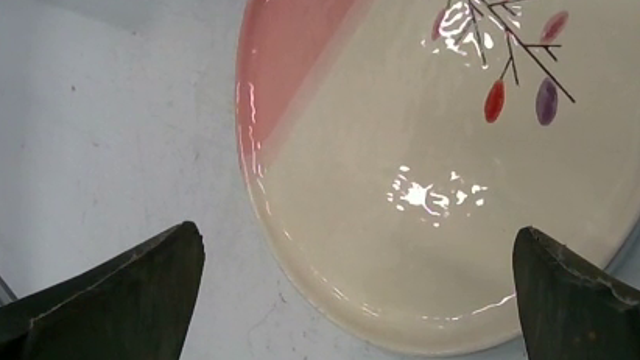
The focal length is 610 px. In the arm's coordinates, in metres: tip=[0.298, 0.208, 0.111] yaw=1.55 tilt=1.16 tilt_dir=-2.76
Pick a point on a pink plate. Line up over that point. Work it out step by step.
Pink plate: pixel (460, 70)
Where the gripper would land: (542, 242)
Offset right in the picture ≈ -0.019 m
Offset up in the picture ≈ 0.063 m
Picture right, in the arm's axes = (cos(yaw), sin(yaw)) = (cos(1.55), sin(1.55)) = (0.021, 1.000)
Picture up, in the arm's axes = (-sin(yaw), cos(yaw)) = (-1.000, 0.021)
Move = offset right · picture right + offset up · picture up = -0.019 · (0.021, 1.000) + 0.063 · (-1.000, 0.021) = (-0.063, -0.018) m
New position = tip + move = (0.298, 0.208) + (-0.063, -0.018) = (0.235, 0.190) m
Length of the move = √((-0.063)² + (-0.018)²) = 0.066 m
Lined up to begin with (within 0.02 m)? 0.066 ≥ 0.02, so no
